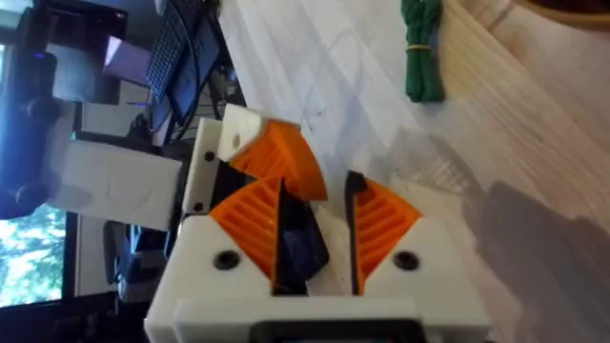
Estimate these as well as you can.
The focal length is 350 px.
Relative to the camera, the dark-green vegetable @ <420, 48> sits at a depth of 0.30 m.
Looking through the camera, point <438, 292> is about 0.13 m away.
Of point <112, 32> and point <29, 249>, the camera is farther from point <29, 249>.
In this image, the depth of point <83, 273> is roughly 2.82 m.
